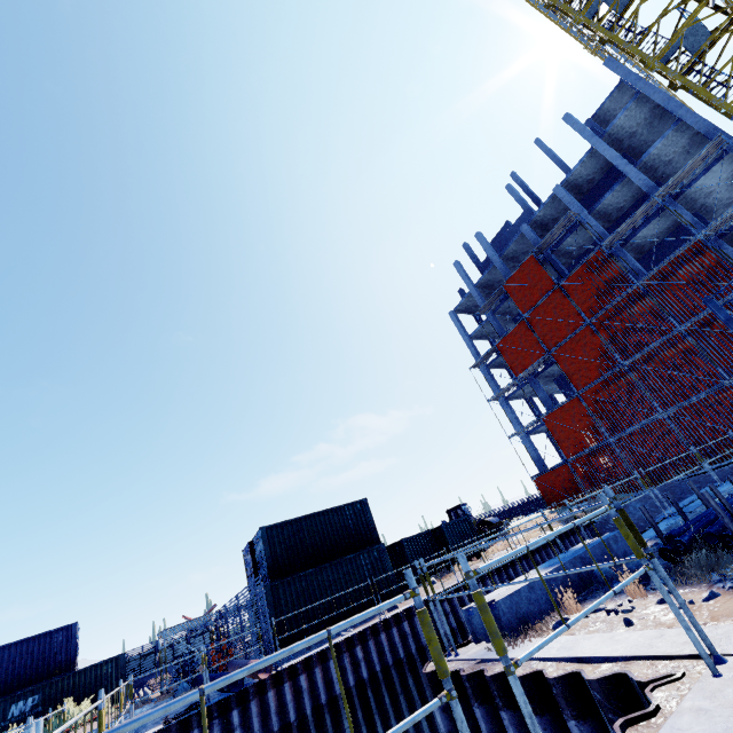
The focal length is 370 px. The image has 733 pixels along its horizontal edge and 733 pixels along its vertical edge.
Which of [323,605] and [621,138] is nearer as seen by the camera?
[323,605]

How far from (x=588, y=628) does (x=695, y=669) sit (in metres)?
1.94

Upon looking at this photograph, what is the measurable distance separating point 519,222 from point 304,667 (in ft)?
137

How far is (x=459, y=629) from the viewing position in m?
14.3

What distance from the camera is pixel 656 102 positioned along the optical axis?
27.7 m

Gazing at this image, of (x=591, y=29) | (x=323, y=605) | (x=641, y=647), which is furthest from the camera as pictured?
(x=591, y=29)

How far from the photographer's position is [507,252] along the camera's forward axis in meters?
37.0

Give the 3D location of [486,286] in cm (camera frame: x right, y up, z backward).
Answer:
(1336, 888, -4091)

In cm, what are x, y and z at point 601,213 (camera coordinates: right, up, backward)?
(1938, 1259, -3017)

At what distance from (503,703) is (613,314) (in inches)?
1129

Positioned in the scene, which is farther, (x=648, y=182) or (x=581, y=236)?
(x=581, y=236)

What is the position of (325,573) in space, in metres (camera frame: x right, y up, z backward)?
(-1.87, -9.48, -16.81)

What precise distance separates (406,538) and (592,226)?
2770 cm

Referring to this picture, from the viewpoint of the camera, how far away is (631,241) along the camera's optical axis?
25.4m

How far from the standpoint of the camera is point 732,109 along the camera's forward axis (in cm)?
1308

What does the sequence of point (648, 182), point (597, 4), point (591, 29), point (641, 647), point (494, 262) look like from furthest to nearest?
point (494, 262) > point (648, 182) > point (591, 29) > point (597, 4) > point (641, 647)

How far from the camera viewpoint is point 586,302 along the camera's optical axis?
92.3ft

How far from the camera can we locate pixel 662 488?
22.4 metres

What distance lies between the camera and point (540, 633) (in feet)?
16.9

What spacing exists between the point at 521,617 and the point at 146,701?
68.0 ft

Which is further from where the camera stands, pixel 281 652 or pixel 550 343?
pixel 550 343

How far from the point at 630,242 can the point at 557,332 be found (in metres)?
8.21

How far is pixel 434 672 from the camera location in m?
5.48
